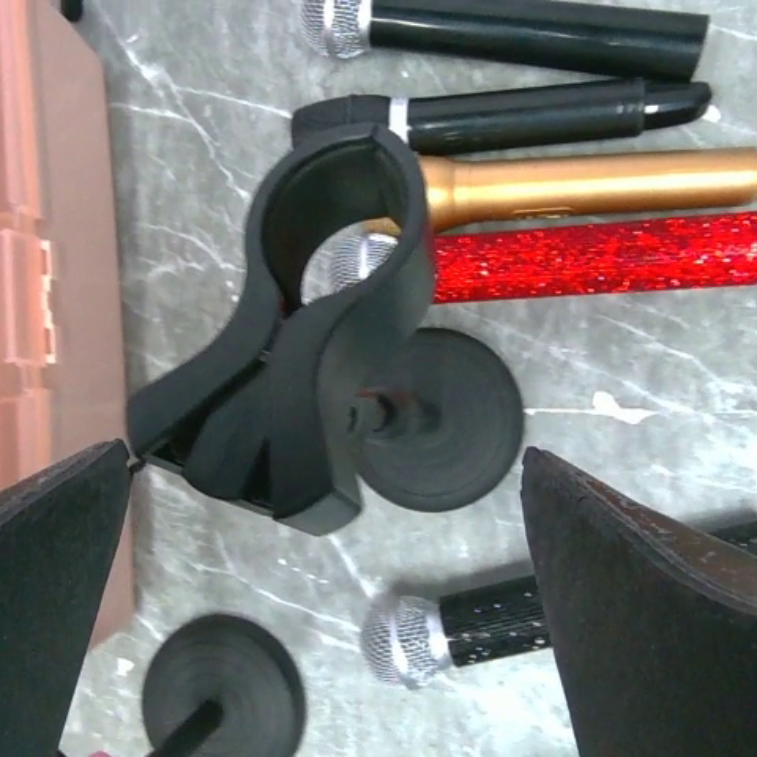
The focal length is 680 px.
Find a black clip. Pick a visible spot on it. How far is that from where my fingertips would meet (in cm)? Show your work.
Where the fingertips would meet: pixel (323, 462), depth ~ 14.9 cm
Black clip: pixel (243, 418), depth ~ 15.3 cm
Forward = object depth - fingertip depth = 15.3 - 14.9 = 0.4 cm
Right of the fingertips ~ -1.8 cm
Down from the fingertips ~ -0.9 cm
Distance = sqrt(forward**2 + right**2 + down**2) = sqrt(0.4**2 + (-1.8)**2 + (-0.9)**2) = 2.1 cm
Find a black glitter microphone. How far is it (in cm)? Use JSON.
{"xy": [467, 630], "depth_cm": 36.8}
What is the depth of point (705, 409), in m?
0.379
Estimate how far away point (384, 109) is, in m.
0.394
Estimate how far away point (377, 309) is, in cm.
15.5
